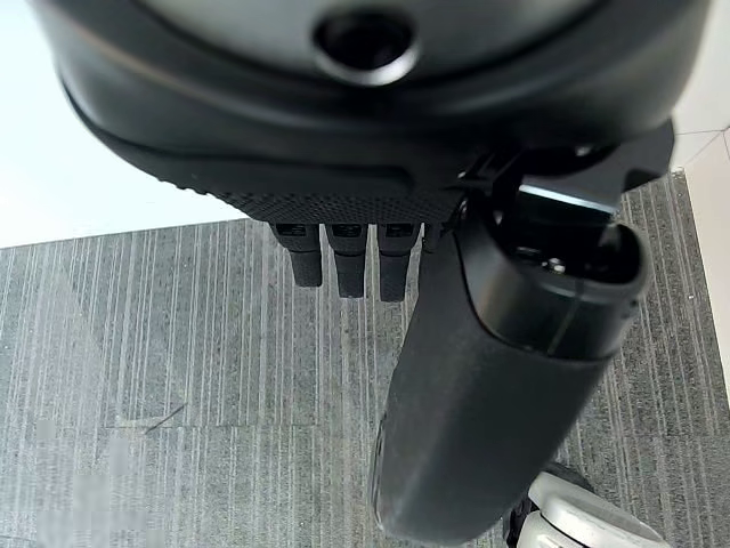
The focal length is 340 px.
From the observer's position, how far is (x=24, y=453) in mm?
617

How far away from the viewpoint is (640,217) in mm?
544

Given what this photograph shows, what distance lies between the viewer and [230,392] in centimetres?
58.1

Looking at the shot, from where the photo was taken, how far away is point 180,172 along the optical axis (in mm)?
60

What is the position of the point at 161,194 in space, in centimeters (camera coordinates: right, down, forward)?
(-37.4, -15.9, 58.3)

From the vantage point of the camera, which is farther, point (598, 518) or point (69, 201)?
point (69, 201)

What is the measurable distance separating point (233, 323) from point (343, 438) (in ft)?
0.895

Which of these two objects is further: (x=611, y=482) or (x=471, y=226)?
(x=611, y=482)

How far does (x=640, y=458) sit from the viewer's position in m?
0.492

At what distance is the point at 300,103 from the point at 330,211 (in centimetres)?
3.9

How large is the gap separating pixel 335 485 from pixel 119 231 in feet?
2.060

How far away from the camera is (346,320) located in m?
0.582

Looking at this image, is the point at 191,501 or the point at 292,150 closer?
the point at 292,150

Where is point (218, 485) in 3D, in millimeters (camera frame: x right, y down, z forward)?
(-266, 321, 560)

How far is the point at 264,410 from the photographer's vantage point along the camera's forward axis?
1.869 ft

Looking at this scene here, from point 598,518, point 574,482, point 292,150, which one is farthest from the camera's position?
point 574,482

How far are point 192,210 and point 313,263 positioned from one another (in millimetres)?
584

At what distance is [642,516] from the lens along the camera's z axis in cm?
48.0

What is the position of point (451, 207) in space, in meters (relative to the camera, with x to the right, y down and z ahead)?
(0.015, -0.017, 0.074)

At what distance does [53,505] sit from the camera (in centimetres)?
59.5

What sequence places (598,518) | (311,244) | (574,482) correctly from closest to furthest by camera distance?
1. (311,244)
2. (598,518)
3. (574,482)

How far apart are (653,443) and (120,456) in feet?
2.791

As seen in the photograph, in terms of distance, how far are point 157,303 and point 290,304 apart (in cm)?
25.3
